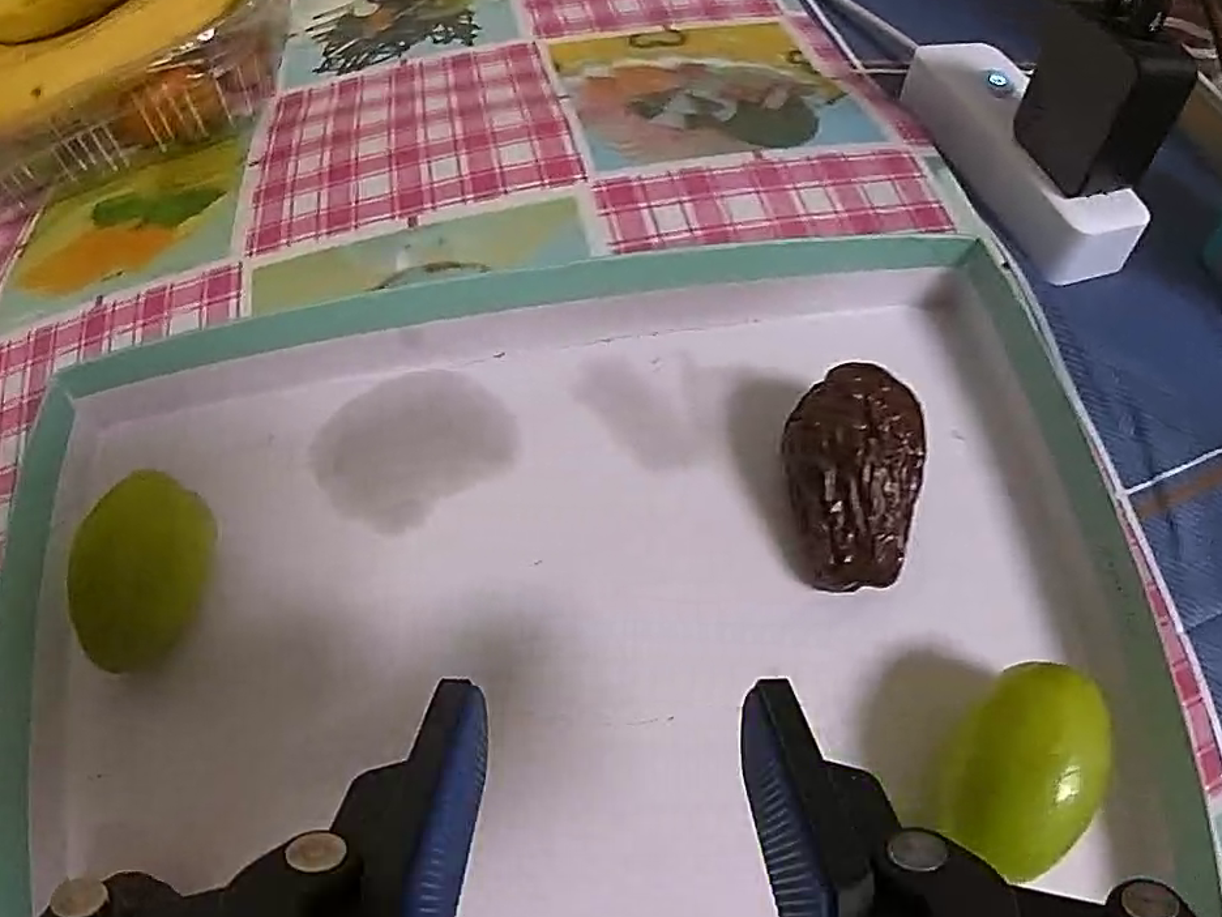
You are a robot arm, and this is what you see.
Operator: To slide the dark wrinkled avocado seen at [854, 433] horizontally in the image until it touches the black adapter, which way does the dark wrinkled avocado move, left or right?
Robot: Right.
Operator: If a person described the dark wrinkled avocado as being to the left of the green fruit seen at [142, 545] here, did they make an error?
Robot: Yes.
Operator: After rotating the photo 90 degrees counterclockwise, is the green fruit seen at [142, 545] lower or higher than the black adapter?
Robot: Lower.
Operator: If the items were listed from top to bottom as they appear in the image, would the dark wrinkled avocado come before the black adapter?
Robot: No.
